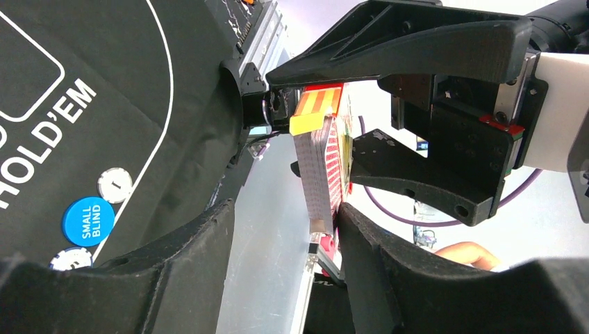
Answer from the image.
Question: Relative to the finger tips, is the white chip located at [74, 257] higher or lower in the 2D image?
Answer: lower

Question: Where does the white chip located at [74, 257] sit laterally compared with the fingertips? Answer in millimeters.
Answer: left by 210 millimeters

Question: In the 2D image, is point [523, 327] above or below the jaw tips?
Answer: below

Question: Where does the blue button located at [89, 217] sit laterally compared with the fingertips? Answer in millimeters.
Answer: left by 202 millimeters

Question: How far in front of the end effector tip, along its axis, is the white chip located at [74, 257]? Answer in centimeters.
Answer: 3.9 centimeters

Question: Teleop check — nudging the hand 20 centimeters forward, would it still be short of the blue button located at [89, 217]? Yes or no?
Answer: no

